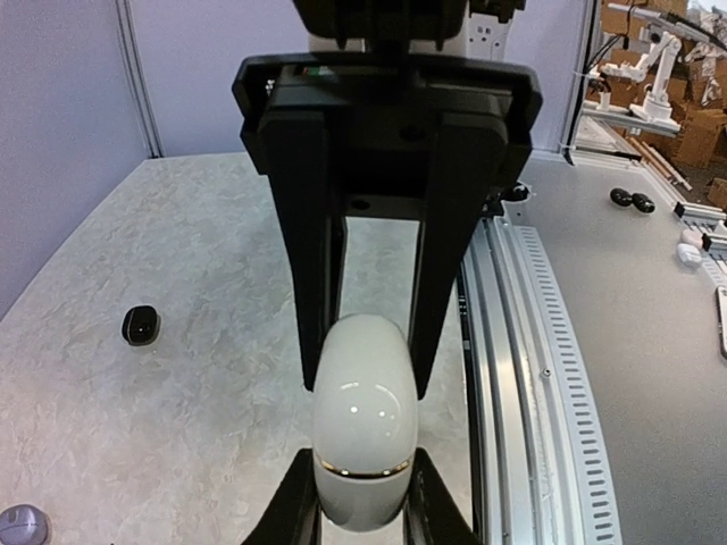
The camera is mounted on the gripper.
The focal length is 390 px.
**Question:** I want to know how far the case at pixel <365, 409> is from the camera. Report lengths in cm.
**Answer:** 7 cm.

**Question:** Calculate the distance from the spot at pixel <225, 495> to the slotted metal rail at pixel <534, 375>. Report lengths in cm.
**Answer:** 33 cm.

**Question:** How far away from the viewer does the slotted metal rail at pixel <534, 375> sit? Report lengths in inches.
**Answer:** 15 in.

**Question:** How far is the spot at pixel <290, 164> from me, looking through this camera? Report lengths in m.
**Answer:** 0.10 m.

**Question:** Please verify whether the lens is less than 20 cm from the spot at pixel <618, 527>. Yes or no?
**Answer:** No.

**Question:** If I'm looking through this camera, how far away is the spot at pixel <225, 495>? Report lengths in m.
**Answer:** 0.29 m.

